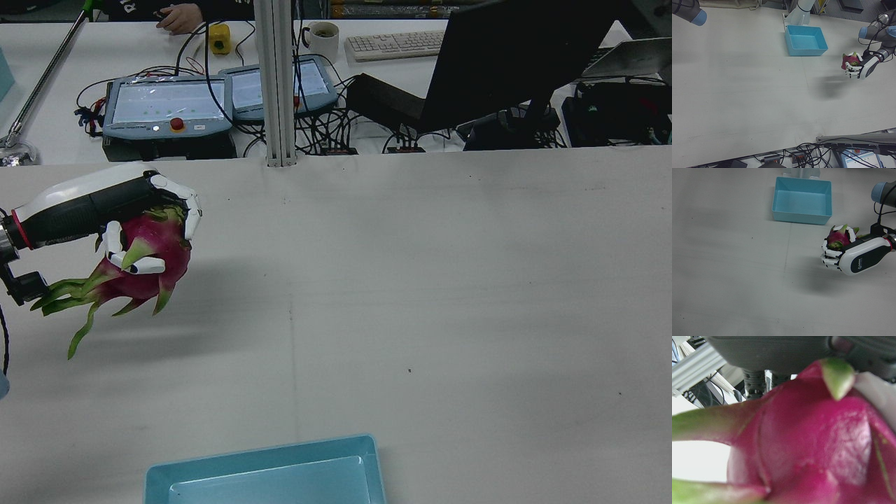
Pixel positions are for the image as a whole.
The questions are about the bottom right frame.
**The fruit located at x=818, y=452 — depth? In millimeters, please. Answer in JSON.**
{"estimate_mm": 75}

**distance the surface at x=852, y=443 and the fruit located at x=818, y=452
In millimeters, please. Answer in JSON.**
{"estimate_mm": 14}

**How far away from the viewer does the surface at x=837, y=442 sit? In millimeters, please. Answer in JSON.**
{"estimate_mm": 75}

**What's the length of the vector from the surface at x=837, y=442 to the surface at x=756, y=354? In millimeters, please. Answer in JSON.**
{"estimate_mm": 52}

**What distance separates the surface at x=738, y=496 from the camera? In millimeters, please. Answer in JSON.**
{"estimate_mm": 70}

**Find the depth of the surface at x=766, y=348. In millimeters, please. Answer in JSON.**
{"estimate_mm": 86}

**Tell me the distance between the camera and the surface at x=866, y=424. In millimeters, please. Answer in JSON.**
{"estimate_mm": 78}

